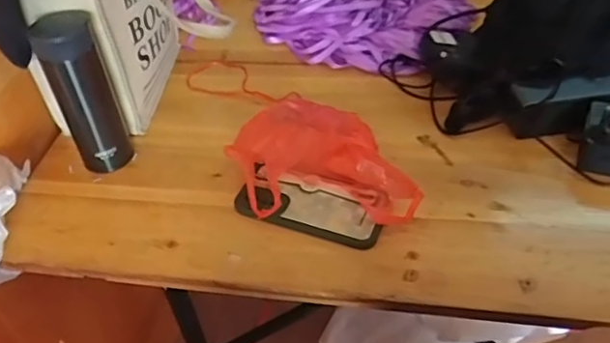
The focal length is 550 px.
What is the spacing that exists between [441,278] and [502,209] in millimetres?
118

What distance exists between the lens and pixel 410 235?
1.926ft

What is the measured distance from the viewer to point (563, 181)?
0.630 metres

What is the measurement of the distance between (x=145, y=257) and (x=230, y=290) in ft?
0.338

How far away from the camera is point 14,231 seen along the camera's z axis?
62.4 cm

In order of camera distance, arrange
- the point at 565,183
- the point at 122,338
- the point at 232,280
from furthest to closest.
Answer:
the point at 122,338, the point at 565,183, the point at 232,280

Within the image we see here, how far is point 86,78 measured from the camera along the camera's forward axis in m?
0.613

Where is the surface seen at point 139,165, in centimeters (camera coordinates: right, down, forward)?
(-21.0, -0.7, 69.5)

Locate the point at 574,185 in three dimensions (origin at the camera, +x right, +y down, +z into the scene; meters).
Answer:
(0.297, 0.016, 0.625)

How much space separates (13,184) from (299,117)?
14.25 inches

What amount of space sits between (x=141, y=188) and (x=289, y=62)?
0.313 metres

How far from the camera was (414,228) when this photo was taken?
59.2 centimetres

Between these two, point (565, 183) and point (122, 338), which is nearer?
point (565, 183)

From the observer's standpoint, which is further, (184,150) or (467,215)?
(184,150)

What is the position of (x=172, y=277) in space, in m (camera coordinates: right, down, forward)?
(-0.136, 0.109, 0.564)

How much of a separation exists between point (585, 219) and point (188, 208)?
1.410 feet

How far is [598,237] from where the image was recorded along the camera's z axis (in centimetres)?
57.6

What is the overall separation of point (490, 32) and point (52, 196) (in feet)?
1.933

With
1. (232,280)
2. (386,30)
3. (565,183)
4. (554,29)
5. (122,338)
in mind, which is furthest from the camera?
(122,338)

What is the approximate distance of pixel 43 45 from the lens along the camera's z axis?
574 mm

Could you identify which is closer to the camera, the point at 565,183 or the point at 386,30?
the point at 565,183

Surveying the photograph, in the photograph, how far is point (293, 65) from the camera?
835 mm

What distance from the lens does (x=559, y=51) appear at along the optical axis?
70.7cm
